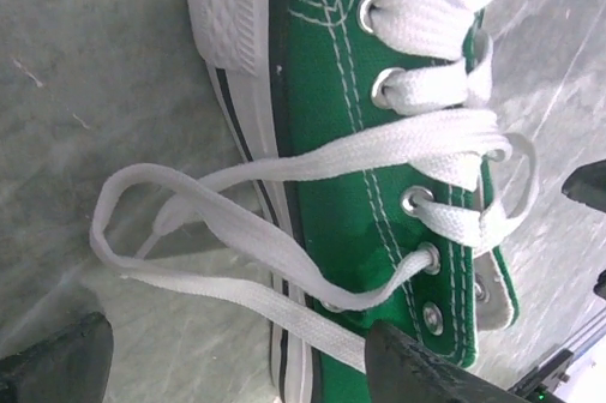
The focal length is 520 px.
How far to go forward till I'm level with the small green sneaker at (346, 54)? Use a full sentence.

Only counting the approach direction, the small green sneaker at (346, 54) is forward of the fingertip plane by 0.9 inches.

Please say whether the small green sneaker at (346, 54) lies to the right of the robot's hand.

yes

